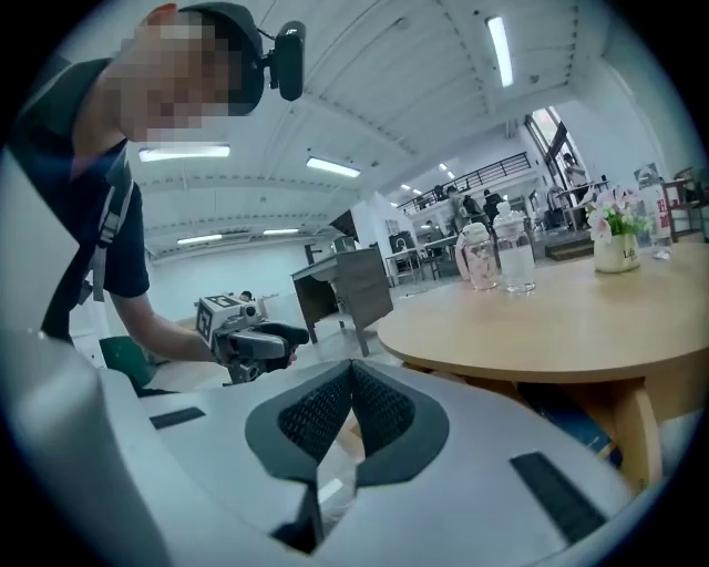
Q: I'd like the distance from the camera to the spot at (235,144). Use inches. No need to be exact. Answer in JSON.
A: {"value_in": 71}
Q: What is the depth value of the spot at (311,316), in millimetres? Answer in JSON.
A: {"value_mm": 1782}
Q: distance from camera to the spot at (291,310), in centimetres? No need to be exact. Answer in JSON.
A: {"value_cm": 239}
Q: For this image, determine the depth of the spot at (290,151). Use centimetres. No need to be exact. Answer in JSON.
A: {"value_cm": 239}
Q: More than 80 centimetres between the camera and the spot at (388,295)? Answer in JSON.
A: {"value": true}
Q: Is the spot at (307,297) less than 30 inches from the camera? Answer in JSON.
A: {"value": false}
